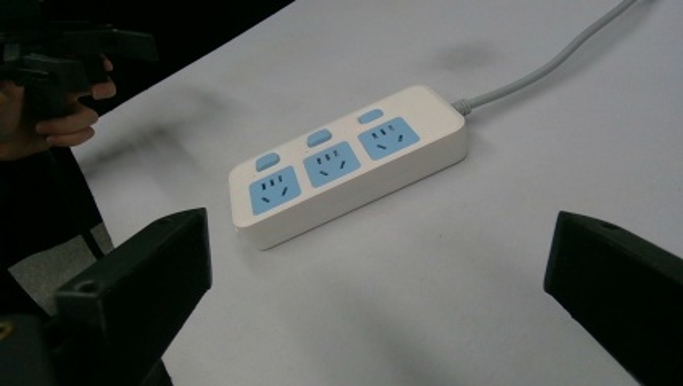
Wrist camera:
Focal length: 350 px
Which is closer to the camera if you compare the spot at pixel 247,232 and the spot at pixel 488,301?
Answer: spot at pixel 488,301
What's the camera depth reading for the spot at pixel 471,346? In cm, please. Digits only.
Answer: 16
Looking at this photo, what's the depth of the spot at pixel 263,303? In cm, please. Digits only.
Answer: 22
